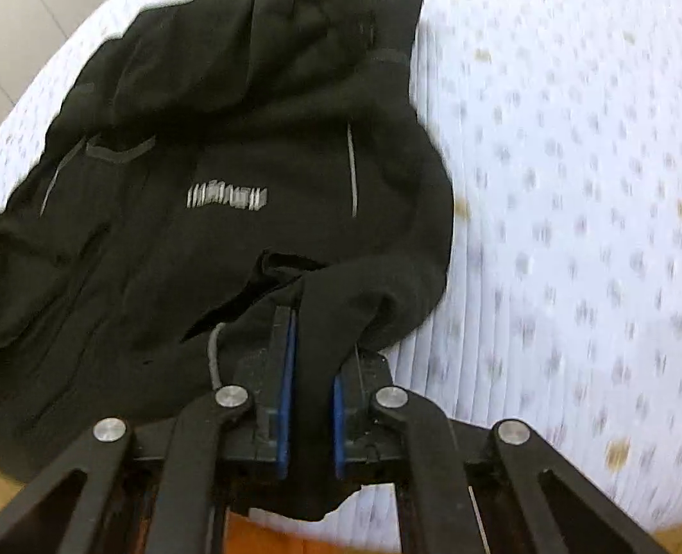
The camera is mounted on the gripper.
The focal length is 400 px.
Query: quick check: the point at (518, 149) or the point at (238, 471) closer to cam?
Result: Of the point at (518, 149) and the point at (238, 471), the camera is closer to the point at (238, 471).
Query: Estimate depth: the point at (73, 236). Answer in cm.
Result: In camera coordinates, the point at (73, 236) has a depth of 31.4 cm.
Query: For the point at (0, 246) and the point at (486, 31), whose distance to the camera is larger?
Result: Of the point at (0, 246) and the point at (486, 31), the more remote from the camera is the point at (486, 31).
